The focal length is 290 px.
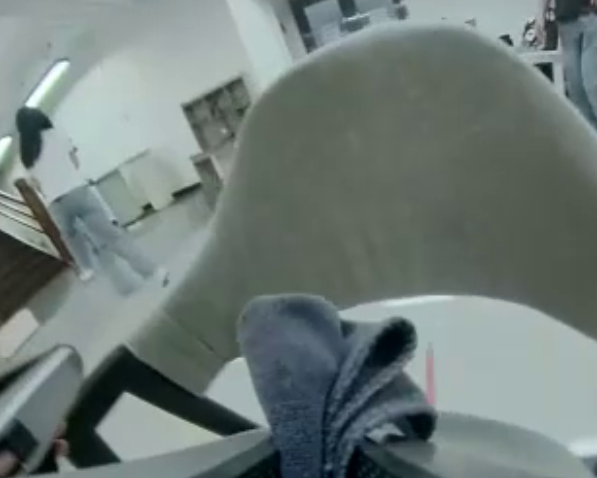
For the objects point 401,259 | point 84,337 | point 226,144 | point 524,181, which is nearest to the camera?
point 524,181

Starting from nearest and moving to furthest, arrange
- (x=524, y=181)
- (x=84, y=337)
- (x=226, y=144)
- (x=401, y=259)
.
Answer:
(x=524, y=181) → (x=401, y=259) → (x=84, y=337) → (x=226, y=144)

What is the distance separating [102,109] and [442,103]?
15.760 feet

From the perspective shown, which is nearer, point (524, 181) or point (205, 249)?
point (524, 181)

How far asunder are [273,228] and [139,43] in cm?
413.9

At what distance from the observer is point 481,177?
0.716 feet

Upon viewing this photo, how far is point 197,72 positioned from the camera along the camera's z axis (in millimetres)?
3137

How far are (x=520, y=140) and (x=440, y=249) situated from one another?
0.120 metres

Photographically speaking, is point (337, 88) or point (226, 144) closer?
point (337, 88)

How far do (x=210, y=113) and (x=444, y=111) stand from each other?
3.547 m

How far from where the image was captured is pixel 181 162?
3764 mm

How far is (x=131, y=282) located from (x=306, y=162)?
2.532m

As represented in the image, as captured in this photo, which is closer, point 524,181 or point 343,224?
point 524,181

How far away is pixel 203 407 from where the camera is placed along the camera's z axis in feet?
1.060

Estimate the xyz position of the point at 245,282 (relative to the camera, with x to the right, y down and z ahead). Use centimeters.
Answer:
(-5.9, 4.8, 31.9)

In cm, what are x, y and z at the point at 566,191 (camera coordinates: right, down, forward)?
(20.2, -4.4, 17.4)

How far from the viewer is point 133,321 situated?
5.880 ft

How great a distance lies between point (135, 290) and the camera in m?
2.261

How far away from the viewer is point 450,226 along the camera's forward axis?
0.249 metres

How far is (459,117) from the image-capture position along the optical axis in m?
0.215

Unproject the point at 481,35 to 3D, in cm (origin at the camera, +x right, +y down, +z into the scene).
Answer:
(13.9, -16.7, 18.8)

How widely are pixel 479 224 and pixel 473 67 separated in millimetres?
131

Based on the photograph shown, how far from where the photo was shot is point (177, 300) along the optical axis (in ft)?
0.980
